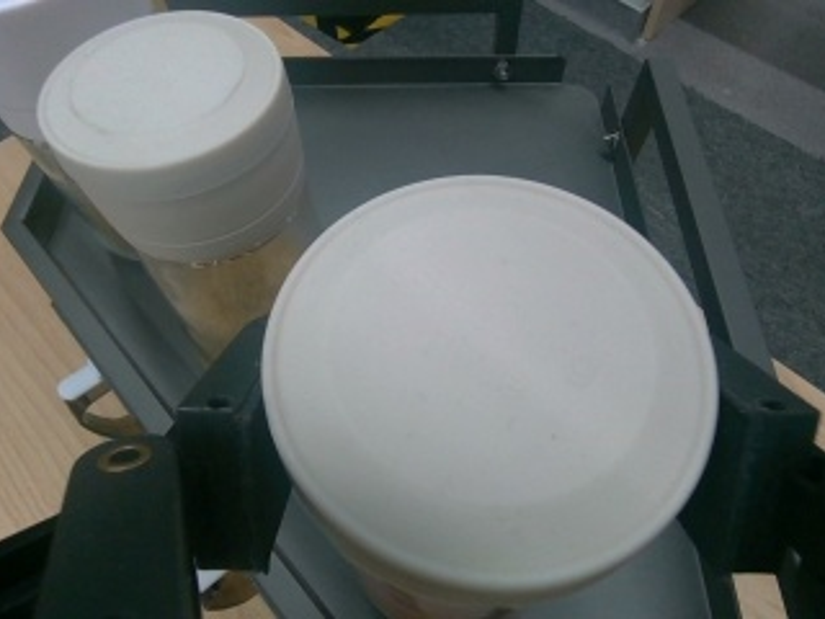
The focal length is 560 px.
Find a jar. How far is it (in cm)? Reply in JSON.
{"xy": [166, 101], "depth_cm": 12.4}
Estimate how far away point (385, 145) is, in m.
0.316
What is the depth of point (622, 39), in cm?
151.5
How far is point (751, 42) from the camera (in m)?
1.489
